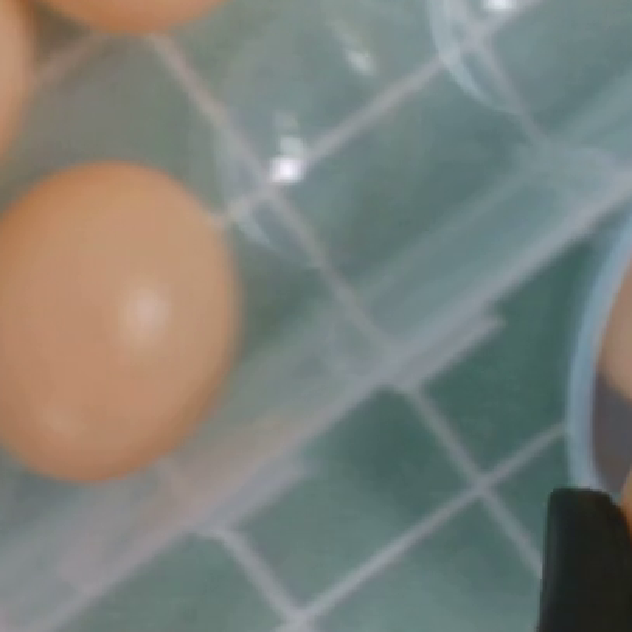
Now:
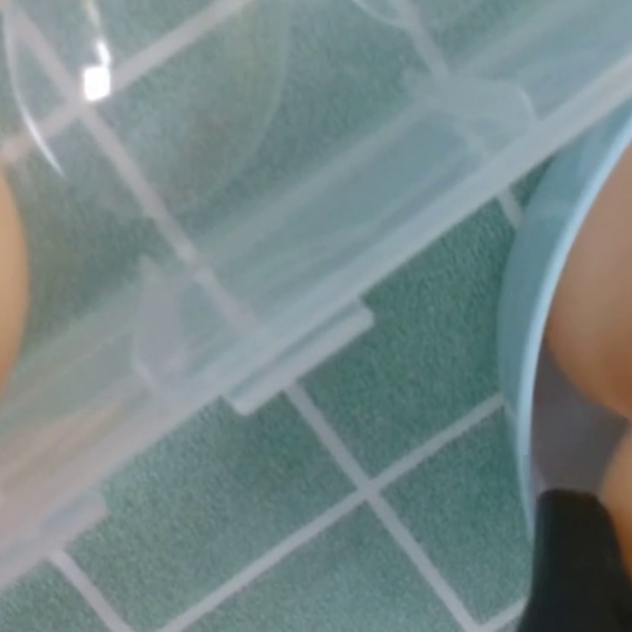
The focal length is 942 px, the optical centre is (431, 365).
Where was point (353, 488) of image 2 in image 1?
[467, 485]
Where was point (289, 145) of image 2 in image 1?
[423, 209]
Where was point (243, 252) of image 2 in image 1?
[389, 291]
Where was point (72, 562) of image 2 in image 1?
[240, 542]
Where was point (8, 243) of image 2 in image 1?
[231, 282]
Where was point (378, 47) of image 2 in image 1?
[491, 133]
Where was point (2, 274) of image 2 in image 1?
[229, 304]
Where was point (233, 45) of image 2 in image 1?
[382, 135]
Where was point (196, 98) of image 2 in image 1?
[354, 175]
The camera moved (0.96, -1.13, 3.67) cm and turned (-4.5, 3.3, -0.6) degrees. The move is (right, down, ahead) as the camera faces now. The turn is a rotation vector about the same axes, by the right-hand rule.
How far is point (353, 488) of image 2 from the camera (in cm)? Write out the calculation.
Match in image 1: (467, 485)
Lens distortion: small
Without the rotation = (467, 485) rotated by (4.5, -3.3, 0.6) degrees = (412, 410)
Shift in y = 410 - 488 = -78 px
Pixels from centre = 410 - 365 = 45 px
Depth = (focal length · move down - pixels from centre · move ahead) / shift = (942 · (-1.13) - 45 · 3.67) / (-78) = (-1064.46 - 165.15) / (-78) = -1229.61 / (-78) = 15.8 cm
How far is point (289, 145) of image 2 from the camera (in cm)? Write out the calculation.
Match in image 1: (423, 209)
Lens distortion: small
Without the rotation = (423, 209) rotated by (4.5, -3.3, 0.6) degrees = (370, 131)
Shift in x = 370 - 289 = 81 px
Pixels from centre = 370 - 431 = -61 px
Depth = (focal length · move right - pixels from centre · move ahead) / shift = (942 · 0.96 - (-61) · 3.67) / 81 = (904.32 - (-223.87)) / 81 = 1128.19 / 81 = 13.9 cm
